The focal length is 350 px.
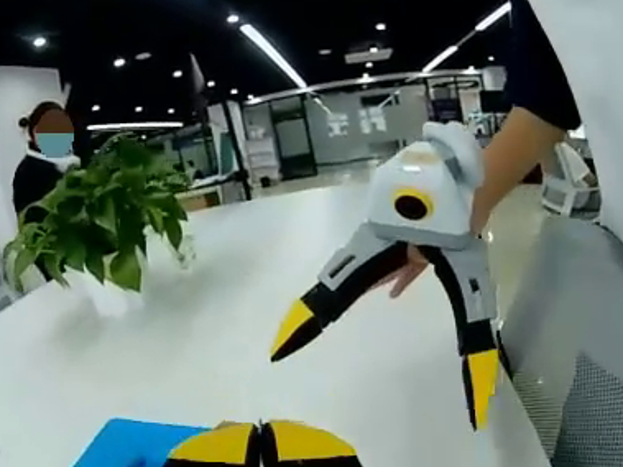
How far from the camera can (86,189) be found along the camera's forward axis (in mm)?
519

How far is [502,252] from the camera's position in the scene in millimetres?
2798

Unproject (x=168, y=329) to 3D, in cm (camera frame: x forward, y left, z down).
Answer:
(51.9, 23.3, 15.7)

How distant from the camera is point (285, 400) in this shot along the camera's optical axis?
12.90 inches

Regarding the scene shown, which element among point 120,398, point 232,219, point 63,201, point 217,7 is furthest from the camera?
point 217,7

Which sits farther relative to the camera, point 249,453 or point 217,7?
point 217,7

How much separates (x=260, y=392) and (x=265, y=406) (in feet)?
0.088

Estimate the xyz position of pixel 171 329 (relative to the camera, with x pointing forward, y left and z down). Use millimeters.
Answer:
(517, 226, 156)

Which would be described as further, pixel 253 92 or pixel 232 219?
pixel 253 92

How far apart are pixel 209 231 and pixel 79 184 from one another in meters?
0.697

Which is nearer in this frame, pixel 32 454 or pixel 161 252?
pixel 32 454

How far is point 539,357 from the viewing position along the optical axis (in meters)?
0.295

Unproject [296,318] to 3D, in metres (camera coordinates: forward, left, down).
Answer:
(0.252, 0.010, 0.062)

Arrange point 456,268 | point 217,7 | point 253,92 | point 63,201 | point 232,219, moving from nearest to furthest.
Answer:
point 456,268 < point 63,201 < point 232,219 < point 217,7 < point 253,92

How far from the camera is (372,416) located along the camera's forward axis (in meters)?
0.288

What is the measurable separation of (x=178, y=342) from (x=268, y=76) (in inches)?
225.22

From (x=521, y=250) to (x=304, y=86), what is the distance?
432.2cm

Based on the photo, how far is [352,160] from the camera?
19.251 feet

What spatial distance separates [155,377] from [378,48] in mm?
6176

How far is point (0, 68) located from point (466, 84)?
22.571 feet

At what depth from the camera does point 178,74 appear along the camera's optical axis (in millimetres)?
4549

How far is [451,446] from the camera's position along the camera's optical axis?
0.764 feet

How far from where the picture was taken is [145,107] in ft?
15.837
